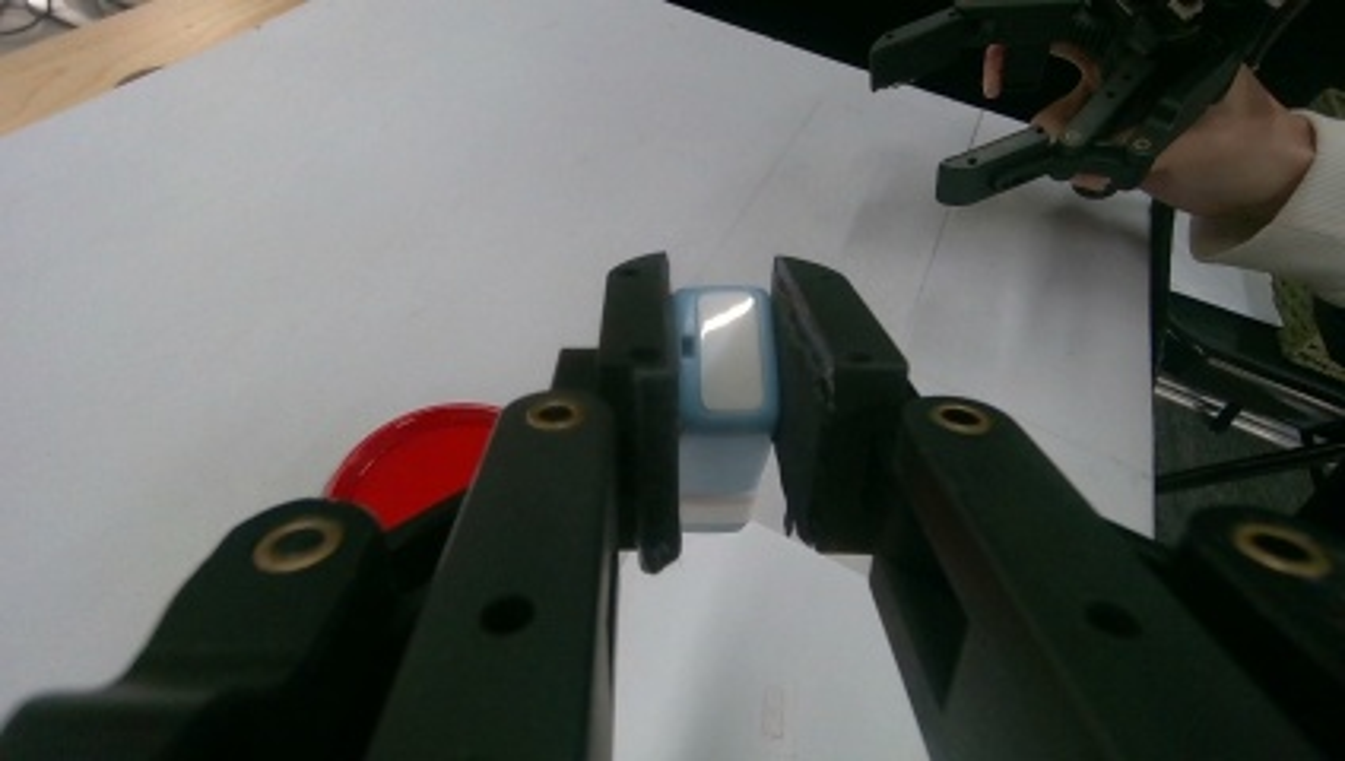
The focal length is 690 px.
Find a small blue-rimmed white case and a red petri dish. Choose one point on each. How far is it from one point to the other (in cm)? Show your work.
Small blue-rimmed white case: pixel (731, 388), depth ≈ 10.4 cm
Red petri dish: pixel (413, 464), depth ≈ 21.3 cm
Offset across the image ≈ 9.2 cm
Depth offset = 21.3 − 10.4 = 10.9 cm
Straight-line distance = √(offset across the image² + depth offset²) = √(9.2² + 10.9²) = 14.3 cm
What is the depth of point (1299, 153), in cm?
29.0
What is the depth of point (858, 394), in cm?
8.5
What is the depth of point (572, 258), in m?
0.304
